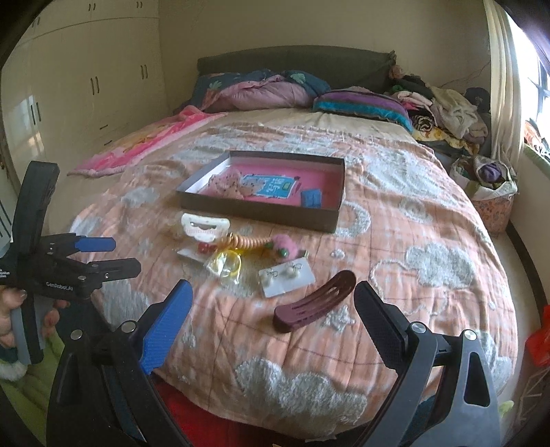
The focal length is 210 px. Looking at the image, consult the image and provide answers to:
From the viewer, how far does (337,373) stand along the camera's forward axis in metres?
0.17

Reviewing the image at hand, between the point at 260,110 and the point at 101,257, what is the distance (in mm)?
1339

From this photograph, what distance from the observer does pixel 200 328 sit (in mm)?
220

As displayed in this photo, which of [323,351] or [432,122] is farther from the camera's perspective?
[432,122]

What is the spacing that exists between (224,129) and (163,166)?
35.5 centimetres

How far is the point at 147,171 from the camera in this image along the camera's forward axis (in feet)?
1.85

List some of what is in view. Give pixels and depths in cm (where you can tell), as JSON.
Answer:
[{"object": "maroon hair clip", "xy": [315, 301], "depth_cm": 22.9}, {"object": "basket", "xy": [492, 203]}, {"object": "shallow dark box", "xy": [261, 210], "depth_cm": 33.1}, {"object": "card", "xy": [287, 279], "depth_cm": 25.3}]

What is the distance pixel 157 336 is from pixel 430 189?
0.56 meters

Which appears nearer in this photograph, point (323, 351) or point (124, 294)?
point (323, 351)

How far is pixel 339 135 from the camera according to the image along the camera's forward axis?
2.401 ft

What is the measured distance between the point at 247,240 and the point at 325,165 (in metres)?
0.30

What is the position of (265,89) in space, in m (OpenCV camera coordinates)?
(-0.058, -0.951, 1.259)

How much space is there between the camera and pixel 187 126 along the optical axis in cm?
99.8

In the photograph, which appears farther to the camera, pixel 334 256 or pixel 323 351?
pixel 334 256

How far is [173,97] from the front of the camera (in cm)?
237.6

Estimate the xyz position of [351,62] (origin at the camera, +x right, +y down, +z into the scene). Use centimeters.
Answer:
(75.3, -157.6, 148.0)

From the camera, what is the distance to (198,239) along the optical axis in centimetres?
29.5

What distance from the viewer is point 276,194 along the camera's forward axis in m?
0.41
